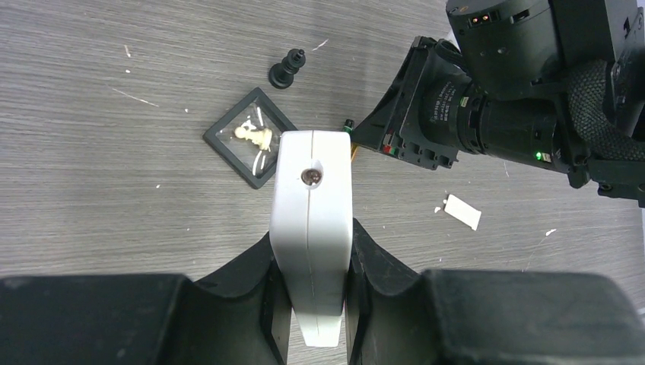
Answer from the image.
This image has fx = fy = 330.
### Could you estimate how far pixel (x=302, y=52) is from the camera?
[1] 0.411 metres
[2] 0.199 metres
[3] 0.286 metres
3

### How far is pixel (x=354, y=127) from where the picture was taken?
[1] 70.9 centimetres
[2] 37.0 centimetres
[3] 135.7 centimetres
2

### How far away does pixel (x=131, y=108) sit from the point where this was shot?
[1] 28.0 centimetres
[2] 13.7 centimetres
1

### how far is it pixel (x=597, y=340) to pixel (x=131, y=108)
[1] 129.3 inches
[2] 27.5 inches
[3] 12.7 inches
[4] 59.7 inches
3

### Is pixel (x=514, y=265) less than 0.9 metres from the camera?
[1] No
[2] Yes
2

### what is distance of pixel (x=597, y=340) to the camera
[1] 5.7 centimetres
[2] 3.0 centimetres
2

